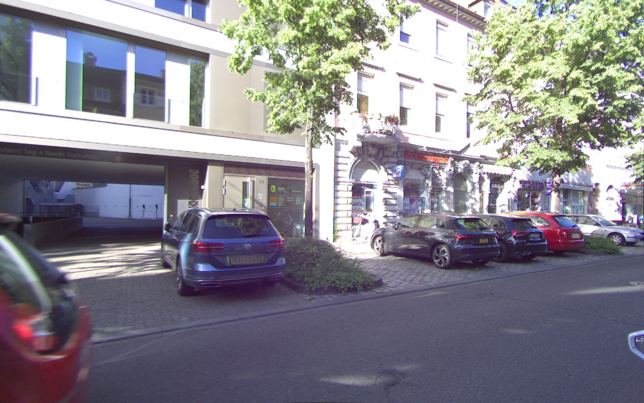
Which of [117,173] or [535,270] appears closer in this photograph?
[535,270]

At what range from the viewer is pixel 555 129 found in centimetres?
1379

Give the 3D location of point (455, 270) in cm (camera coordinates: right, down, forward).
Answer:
(331, 161, 832)

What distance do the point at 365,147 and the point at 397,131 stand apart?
7.55 ft

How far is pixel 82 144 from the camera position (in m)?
9.61

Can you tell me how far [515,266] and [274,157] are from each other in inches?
340

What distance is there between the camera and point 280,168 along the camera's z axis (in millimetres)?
13094

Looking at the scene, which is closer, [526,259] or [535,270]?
[535,270]

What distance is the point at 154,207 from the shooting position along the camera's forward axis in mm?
31368

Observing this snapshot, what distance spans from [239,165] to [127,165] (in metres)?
5.20

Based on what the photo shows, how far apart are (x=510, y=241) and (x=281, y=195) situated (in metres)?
26.2

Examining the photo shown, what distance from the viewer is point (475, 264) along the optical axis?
909cm

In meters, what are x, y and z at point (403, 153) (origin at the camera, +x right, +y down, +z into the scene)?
(3.92, -2.39, 16.35)

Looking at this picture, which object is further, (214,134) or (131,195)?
(131,195)

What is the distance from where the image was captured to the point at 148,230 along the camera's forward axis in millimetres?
16940

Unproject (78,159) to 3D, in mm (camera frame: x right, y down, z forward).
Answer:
(-9015, -1568, 12127)

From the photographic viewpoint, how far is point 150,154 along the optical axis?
1130 cm

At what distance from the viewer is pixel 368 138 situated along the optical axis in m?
14.7

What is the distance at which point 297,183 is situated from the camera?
114ft

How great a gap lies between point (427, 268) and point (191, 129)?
8.60 m

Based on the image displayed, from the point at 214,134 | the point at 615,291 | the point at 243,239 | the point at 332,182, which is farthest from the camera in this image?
the point at 332,182

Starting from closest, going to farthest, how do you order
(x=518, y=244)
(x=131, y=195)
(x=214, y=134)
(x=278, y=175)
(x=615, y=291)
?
(x=615, y=291)
(x=518, y=244)
(x=214, y=134)
(x=278, y=175)
(x=131, y=195)

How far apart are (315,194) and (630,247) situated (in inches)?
523
